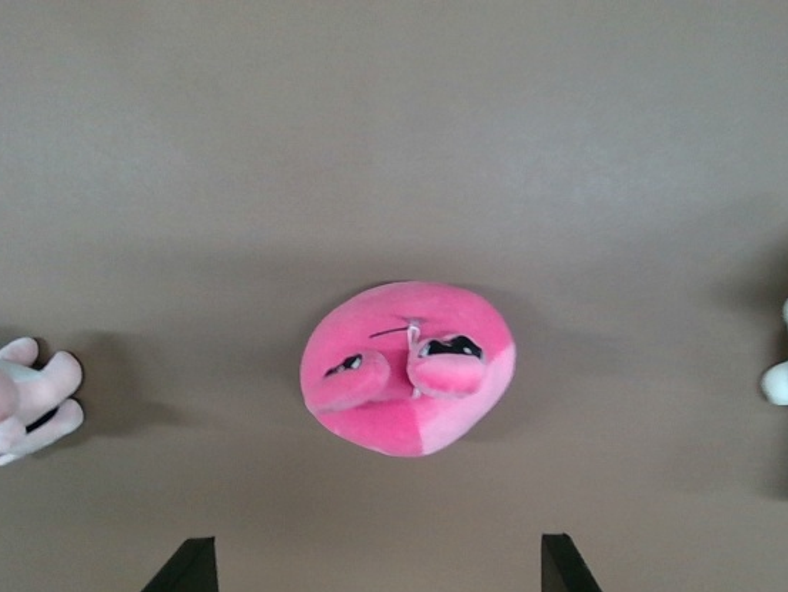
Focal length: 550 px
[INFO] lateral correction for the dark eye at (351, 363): left
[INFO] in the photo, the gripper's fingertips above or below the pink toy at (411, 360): below
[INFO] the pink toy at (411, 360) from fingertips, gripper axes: right: 1 centimetre; up: 2 centimetres; forward: 23 centimetres
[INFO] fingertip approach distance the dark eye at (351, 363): 24 centimetres
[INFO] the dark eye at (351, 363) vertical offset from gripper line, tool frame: up: 2 centimetres
